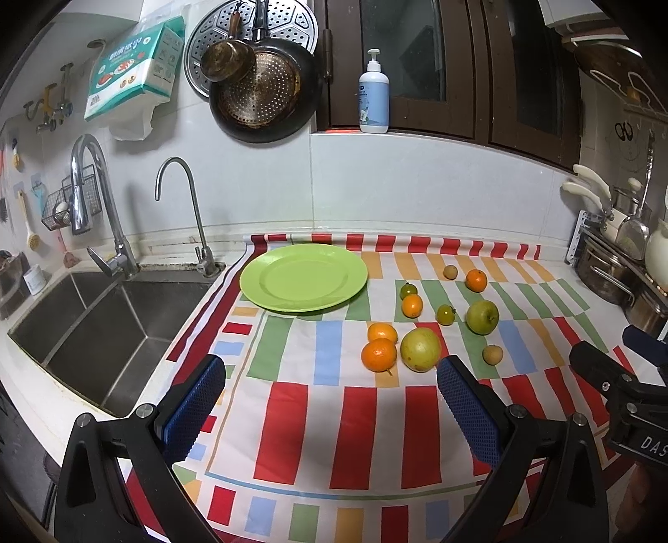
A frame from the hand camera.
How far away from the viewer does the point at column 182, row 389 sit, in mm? 76 mm.
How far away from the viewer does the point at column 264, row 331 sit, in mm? 340 mm.
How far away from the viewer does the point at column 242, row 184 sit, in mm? 503 mm.
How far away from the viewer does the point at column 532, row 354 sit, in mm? 274 mm.
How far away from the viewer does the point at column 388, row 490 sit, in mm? 166 mm.
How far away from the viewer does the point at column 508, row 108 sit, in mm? 398 mm.
